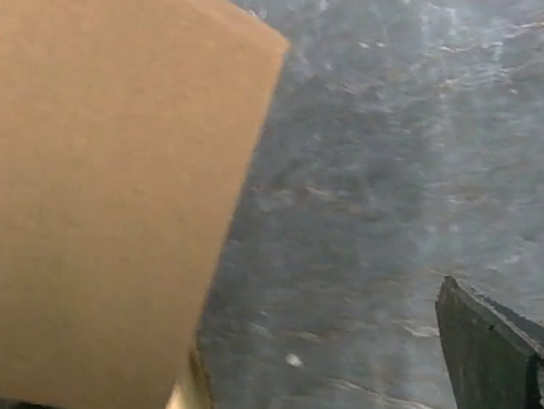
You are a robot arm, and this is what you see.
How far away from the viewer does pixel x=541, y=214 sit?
29.0 cm
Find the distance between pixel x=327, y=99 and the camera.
35.9 cm
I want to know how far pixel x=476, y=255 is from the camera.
30.3 cm
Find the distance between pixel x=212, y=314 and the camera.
37.9 cm
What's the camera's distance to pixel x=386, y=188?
33.2 cm
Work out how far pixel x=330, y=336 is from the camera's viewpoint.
33.7 cm
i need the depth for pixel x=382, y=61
34.4 cm
